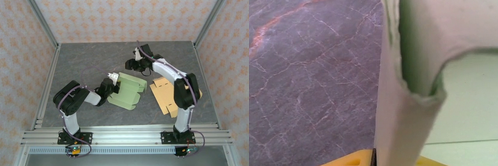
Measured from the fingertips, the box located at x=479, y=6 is 6.8 centimetres away.
